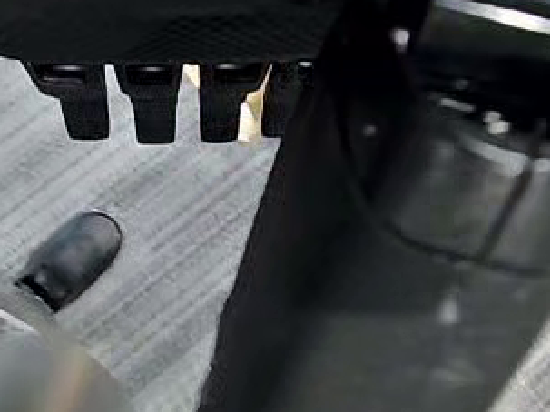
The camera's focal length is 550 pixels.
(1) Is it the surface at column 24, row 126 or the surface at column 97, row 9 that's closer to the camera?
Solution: The surface at column 97, row 9
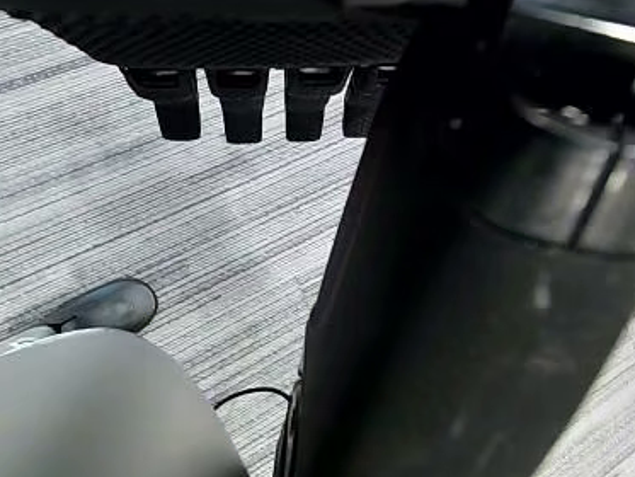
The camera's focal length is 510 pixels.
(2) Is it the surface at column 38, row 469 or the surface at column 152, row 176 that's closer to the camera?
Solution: The surface at column 38, row 469
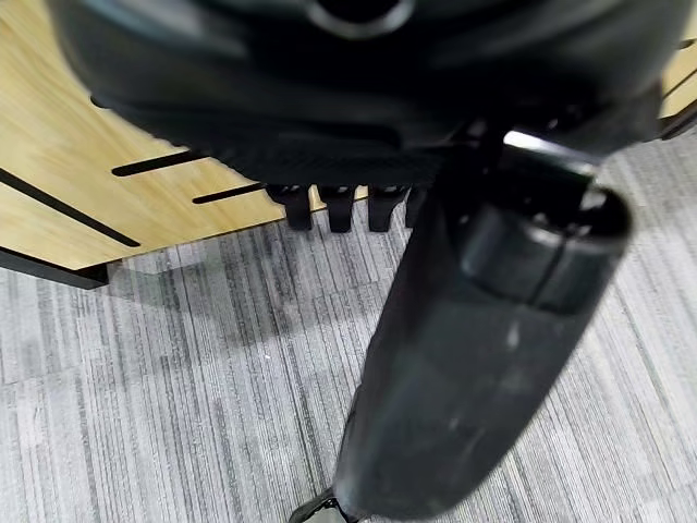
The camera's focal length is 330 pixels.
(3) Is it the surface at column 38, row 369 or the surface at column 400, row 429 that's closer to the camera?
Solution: The surface at column 400, row 429
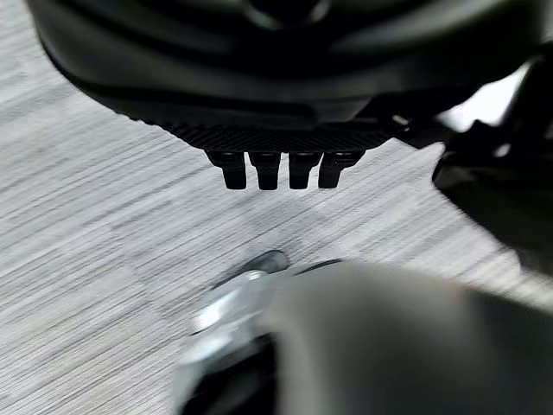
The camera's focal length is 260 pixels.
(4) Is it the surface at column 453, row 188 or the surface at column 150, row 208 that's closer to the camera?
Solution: The surface at column 453, row 188
